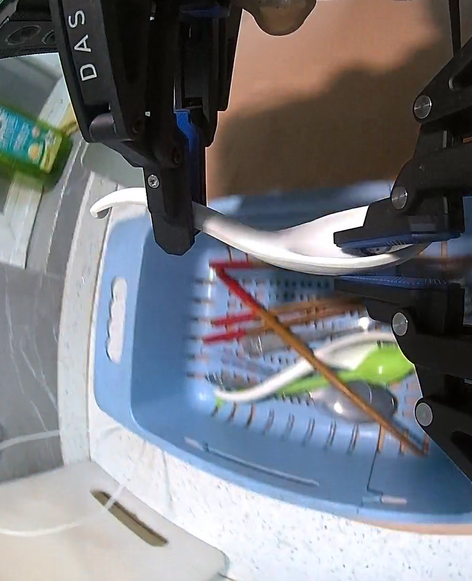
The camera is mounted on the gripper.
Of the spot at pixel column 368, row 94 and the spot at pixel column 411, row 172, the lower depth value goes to the spot at pixel column 411, row 172.
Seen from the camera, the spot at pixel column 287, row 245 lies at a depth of 0.126 m.
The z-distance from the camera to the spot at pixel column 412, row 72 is 0.163 m.
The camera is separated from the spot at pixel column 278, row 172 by 0.233 m.
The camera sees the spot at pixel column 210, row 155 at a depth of 0.277 m.
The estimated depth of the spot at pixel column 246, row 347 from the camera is 0.249 m.
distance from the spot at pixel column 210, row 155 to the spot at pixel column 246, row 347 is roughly 0.190 m
